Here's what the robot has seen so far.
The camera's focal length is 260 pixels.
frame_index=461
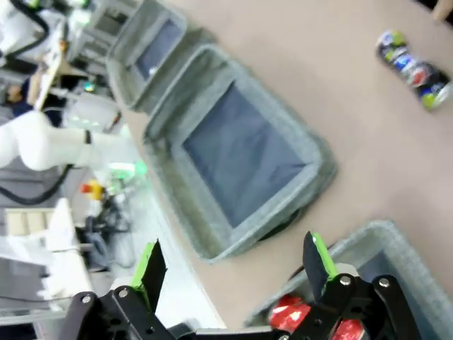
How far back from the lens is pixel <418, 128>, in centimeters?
26.6 cm or so.
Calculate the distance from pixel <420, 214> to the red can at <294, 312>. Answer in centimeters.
That's roughly 20.0 cm.
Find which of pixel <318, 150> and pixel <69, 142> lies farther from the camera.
Pixel <69, 142> sits farther back.
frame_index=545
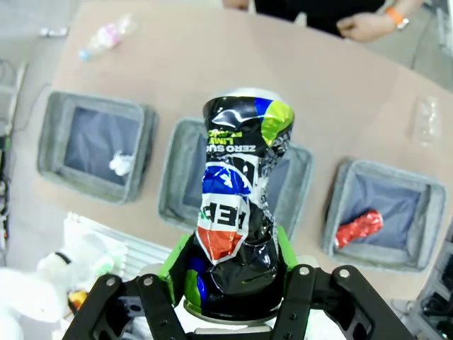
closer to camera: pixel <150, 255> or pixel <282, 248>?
Pixel <282, 248> is the nearer one.
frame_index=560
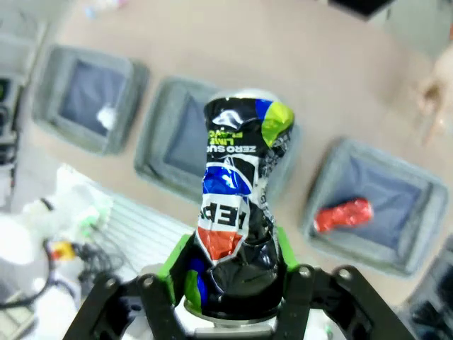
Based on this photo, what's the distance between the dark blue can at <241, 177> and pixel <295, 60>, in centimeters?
It's about 46.5 cm.
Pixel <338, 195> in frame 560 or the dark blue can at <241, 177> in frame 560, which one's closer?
The dark blue can at <241, 177> in frame 560 is closer to the camera.
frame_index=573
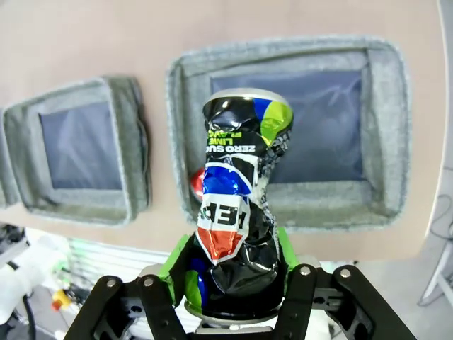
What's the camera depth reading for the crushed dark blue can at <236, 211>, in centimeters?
It's about 11.1 cm away.
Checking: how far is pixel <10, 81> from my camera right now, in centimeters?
Looks like 42.3 cm.
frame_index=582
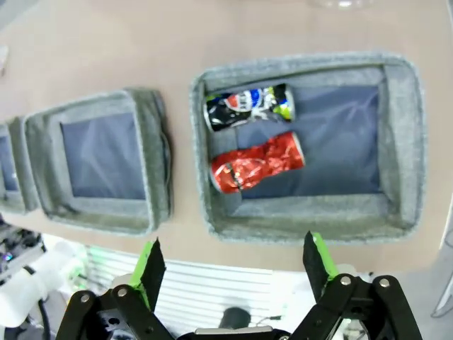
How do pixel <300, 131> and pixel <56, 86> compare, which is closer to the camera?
Going with pixel <300, 131>.
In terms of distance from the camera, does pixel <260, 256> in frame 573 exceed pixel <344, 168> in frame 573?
no
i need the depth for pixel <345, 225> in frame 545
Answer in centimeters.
Somewhere near 51.5 cm.
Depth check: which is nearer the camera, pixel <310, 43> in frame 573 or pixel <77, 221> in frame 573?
Should be pixel <310, 43> in frame 573.
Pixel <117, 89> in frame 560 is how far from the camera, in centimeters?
55.8 cm or so.
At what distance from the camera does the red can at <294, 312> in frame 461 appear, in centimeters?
Somewhere near 28.2 cm.
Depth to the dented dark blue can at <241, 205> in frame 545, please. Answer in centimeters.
The dented dark blue can at <241, 205> in frame 545 sits about 11.0 cm away.
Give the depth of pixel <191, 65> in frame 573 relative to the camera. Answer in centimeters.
That's 29.5 cm.
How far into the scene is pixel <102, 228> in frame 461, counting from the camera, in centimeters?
It's about 89.9 cm away.
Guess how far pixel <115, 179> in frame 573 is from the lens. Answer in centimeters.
42.4 cm.
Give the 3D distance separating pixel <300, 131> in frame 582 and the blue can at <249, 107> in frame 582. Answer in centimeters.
I get 8.5 cm.
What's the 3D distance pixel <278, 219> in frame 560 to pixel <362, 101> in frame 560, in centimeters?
Straight line: 30.9 cm.
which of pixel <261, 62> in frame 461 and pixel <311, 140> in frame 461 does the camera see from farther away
The farther one is pixel <261, 62> in frame 461.
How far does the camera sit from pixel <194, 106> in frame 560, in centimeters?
Roughly 53.1 cm from the viewpoint.
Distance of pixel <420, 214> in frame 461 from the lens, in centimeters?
Maybe 25.7 cm.
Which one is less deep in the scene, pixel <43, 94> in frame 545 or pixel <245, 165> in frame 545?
It's pixel <245, 165> in frame 545.
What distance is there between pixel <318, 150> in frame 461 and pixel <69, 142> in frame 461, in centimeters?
~65.3 cm
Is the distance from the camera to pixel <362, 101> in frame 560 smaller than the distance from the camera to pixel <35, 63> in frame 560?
yes
